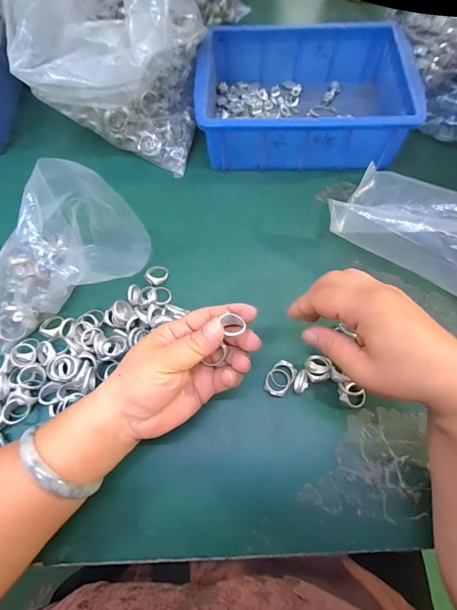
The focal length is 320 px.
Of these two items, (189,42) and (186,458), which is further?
(189,42)

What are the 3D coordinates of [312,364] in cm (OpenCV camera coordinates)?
(7.8, 5.5, 29.6)

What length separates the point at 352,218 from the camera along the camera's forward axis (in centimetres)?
35.0

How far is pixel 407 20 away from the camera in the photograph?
39.5cm

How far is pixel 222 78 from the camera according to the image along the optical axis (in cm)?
44.6

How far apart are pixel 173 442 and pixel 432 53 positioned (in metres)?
0.534

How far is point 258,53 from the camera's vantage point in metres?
0.419

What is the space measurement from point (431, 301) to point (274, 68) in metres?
0.368

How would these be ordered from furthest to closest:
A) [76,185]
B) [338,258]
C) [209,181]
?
[209,181] → [338,258] → [76,185]

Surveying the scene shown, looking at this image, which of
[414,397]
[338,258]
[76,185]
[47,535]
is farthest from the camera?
[338,258]

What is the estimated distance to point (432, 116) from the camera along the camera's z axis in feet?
1.358

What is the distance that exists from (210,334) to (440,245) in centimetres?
22.7

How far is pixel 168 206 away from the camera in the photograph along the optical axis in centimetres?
38.9

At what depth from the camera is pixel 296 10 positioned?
0.580 m

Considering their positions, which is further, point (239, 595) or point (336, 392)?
point (336, 392)

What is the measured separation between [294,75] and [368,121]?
0.182 m

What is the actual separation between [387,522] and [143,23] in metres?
0.482

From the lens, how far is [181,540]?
25.2 centimetres

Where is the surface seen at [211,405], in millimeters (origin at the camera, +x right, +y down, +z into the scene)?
(-16, 92, 294)

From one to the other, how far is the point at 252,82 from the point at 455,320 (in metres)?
0.406

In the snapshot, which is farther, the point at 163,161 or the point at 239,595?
the point at 163,161

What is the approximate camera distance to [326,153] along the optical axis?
37.5cm

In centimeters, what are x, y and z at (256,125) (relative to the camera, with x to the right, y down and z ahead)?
(3.0, -19.1, 34.3)
